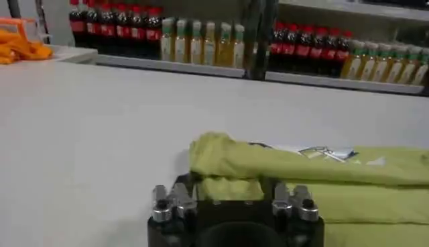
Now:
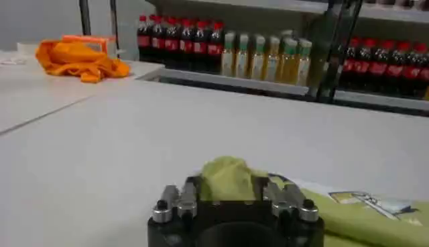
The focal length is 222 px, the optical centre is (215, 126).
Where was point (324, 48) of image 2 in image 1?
[253, 33]
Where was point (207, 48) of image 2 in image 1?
[145, 33]
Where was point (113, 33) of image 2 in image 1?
[39, 16]
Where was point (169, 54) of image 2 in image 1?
[107, 40]
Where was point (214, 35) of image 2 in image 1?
[151, 21]
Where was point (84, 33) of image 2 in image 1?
[12, 18]
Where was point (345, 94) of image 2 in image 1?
[275, 75]
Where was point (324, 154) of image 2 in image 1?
[211, 114]
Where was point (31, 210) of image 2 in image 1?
out of view
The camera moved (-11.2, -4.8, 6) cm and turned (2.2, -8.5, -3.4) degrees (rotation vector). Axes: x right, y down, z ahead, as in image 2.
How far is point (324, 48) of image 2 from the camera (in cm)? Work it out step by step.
Same point in image 1: (253, 33)
Lens distortion: small
With the camera's turn undone = (253, 33) rotated by (-2.2, 8.5, 3.4) degrees = (293, 43)
Shift in x = 293 − 324 = -31 px
Pixels from centre = 293 − 215 = 78 px
Depth = (focal length × move right − pixels from centre × move ahead) ÷ shift = (222 × (-11.2) − 78 × 6) ÷ (-31) = (-2486.4 − 468) ÷ (-31) = -2954.4 ÷ (-31) = 95.3 cm
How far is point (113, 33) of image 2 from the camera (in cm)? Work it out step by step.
Same point in image 1: (39, 16)
Lens distortion: small
With the camera's turn undone = (39, 16) rotated by (-2.2, 8.5, 3.4) degrees = (95, 28)
Shift in x = 95 − 113 = -18 px
Pixels from centre = 95 − 215 = -120 px
Depth = (focal length × move right − pixels from centre × move ahead) ÷ shift = (222 × (-11.2) − (-120) × 6) ÷ (-18) = (-2486.4 − (-720)) ÷ (-18) = -1766.4 ÷ (-18) = 98.1 cm
